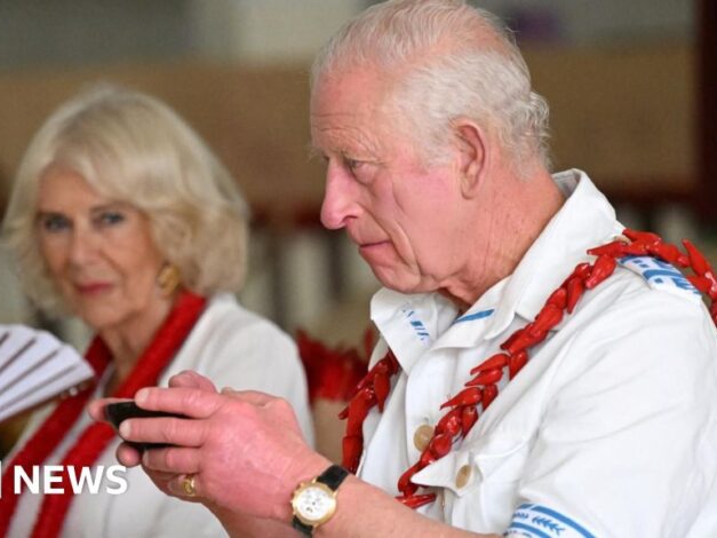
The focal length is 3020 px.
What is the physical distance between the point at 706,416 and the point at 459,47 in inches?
20.1

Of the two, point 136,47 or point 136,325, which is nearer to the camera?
point 136,325

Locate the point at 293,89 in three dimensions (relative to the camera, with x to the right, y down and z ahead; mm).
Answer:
(-195, -536, 9050)

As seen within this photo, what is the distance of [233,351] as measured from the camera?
4990mm

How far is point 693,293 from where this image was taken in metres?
3.20

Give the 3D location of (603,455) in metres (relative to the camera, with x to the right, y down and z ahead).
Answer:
(0.24, 0.18, 2.97)

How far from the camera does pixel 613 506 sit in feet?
9.63

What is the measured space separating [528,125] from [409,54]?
18cm

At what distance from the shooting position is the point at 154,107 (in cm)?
528

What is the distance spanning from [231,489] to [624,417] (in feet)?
1.31

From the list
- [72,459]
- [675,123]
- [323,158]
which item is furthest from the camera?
[675,123]

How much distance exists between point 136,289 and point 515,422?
7.12 ft

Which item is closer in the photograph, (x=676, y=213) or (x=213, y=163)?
(x=213, y=163)

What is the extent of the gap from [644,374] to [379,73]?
1.59 ft

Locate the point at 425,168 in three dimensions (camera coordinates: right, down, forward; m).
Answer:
(0.07, -0.11, 3.30)

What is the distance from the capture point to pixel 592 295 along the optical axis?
3.26m

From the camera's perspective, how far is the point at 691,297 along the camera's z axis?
319cm

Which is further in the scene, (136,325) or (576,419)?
(136,325)

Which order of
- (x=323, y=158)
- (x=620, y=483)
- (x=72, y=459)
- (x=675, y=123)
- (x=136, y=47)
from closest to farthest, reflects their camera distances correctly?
1. (x=620, y=483)
2. (x=323, y=158)
3. (x=72, y=459)
4. (x=675, y=123)
5. (x=136, y=47)

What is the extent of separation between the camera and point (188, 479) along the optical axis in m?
3.13

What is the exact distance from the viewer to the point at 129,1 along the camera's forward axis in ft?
45.1

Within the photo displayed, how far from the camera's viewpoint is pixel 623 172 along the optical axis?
8.75 metres

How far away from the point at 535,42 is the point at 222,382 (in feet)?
18.3
